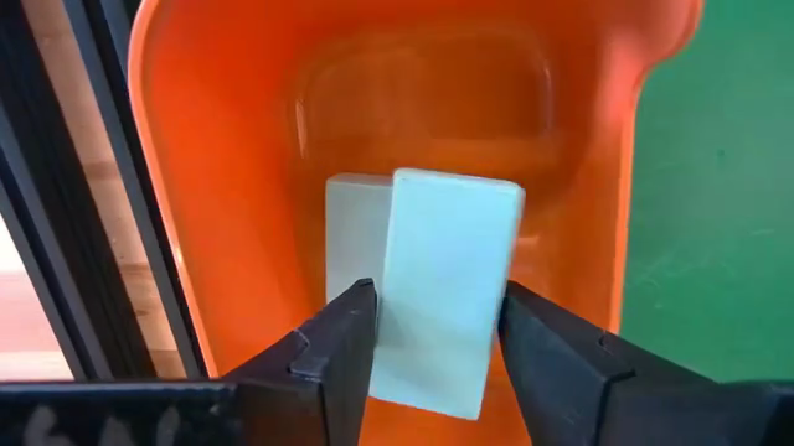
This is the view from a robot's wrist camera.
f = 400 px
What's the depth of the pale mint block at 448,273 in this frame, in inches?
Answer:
3.6 in.
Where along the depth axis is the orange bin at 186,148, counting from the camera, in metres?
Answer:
0.088 m.
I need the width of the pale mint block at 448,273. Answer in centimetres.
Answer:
2.8 cm.
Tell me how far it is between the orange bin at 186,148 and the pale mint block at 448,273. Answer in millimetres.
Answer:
65 mm.
